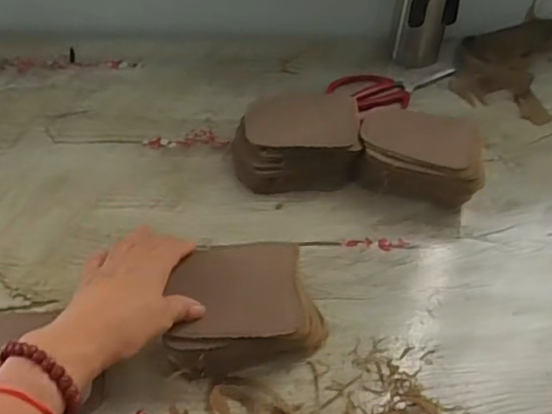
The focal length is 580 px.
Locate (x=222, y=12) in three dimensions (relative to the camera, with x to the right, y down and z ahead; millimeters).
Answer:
(-80, -289, 870)

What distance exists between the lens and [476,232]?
0.62 m

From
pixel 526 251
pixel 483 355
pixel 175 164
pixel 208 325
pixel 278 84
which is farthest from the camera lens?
pixel 278 84

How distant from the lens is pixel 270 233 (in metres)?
0.61

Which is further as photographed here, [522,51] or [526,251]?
[522,51]

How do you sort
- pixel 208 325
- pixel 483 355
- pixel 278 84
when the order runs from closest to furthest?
pixel 208 325 → pixel 483 355 → pixel 278 84

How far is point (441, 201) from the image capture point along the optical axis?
641 millimetres

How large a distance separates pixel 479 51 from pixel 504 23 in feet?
0.21

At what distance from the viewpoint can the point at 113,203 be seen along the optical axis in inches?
24.38

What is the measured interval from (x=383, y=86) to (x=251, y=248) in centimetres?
38.4

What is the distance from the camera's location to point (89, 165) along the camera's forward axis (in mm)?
659

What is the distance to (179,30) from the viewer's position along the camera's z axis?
87.1 cm

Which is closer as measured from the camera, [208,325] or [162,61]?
[208,325]

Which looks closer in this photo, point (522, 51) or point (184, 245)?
point (184, 245)

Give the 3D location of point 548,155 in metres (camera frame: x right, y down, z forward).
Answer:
(0.336, -0.064, 0.720)

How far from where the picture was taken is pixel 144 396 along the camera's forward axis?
0.47 metres

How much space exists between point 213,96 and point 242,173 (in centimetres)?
17.2

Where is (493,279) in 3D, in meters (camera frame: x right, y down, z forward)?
(0.215, 0.072, 0.578)

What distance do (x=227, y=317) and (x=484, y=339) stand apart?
239 mm

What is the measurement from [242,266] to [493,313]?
24.5cm

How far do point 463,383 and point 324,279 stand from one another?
15.5 centimetres

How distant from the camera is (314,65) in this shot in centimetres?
82.2

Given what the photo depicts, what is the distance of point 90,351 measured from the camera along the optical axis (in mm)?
359
